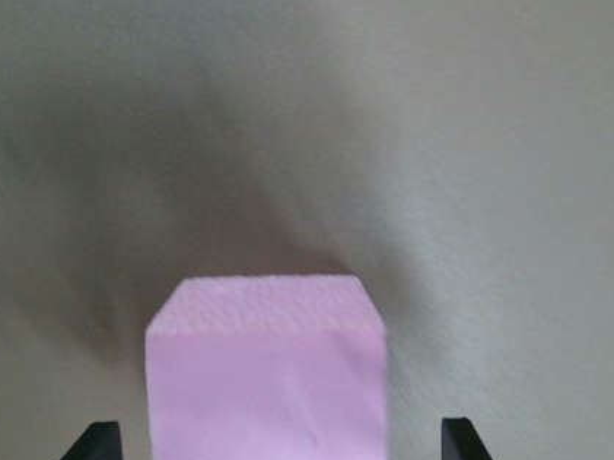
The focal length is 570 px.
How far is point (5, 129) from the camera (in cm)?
18.6
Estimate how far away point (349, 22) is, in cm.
18.8
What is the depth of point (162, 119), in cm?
18.8
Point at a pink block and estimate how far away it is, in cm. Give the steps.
Position in the image: (266, 370)
Opposite edges: (150, 424), (385, 417)
Size in the image = √((385 − 150)² + (424 − 417)²) = 235 px
Actual size ≈ 5.8 cm
Distance from the camera = focal length × actual size / size in the image = 570 × 5.8 / 235 = 14.1 cm
